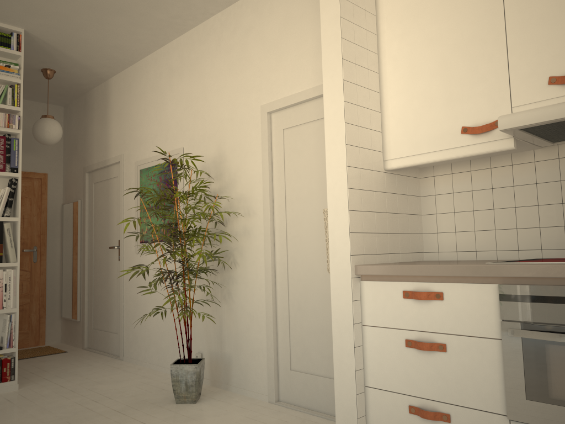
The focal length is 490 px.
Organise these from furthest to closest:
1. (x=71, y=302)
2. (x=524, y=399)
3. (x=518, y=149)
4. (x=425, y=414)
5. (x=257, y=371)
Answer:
(x=71, y=302) > (x=257, y=371) > (x=518, y=149) > (x=425, y=414) > (x=524, y=399)

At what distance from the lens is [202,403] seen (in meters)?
3.30

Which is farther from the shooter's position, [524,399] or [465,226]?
[465,226]

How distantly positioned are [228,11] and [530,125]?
2728mm

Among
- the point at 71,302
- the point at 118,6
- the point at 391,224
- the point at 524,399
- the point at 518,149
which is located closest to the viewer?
the point at 524,399

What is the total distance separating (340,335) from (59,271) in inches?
190

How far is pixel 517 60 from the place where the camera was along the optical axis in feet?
6.22

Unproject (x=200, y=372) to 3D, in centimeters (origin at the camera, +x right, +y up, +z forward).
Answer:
(-56, -112, 332)

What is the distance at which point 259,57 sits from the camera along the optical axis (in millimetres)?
3504

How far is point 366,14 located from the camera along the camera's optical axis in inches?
91.5

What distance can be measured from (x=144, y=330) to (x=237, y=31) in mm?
2740

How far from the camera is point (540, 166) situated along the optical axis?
2.13m

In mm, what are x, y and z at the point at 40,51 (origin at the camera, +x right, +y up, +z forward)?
(-2228, 1439, 4495)

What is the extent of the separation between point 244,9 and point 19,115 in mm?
2037

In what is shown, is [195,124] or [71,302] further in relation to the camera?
[71,302]

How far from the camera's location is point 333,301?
2141 millimetres

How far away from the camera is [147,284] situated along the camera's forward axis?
4480 millimetres

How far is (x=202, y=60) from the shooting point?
401 centimetres

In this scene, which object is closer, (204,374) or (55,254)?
(204,374)

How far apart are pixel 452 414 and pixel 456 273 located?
0.52 meters

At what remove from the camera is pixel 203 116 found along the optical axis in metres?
3.97

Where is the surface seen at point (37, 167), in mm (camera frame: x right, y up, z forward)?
(-2932, 488, 5850)

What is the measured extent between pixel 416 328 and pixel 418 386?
22cm
